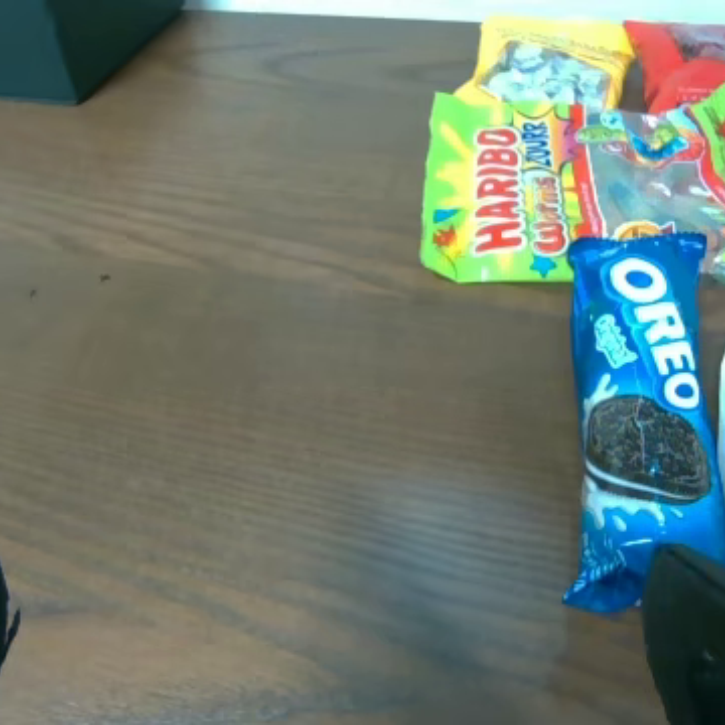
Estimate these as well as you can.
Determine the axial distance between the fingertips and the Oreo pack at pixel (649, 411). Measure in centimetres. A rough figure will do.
12
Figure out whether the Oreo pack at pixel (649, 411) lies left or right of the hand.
right
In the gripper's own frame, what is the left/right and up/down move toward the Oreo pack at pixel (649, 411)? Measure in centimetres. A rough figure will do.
right 11; down 3
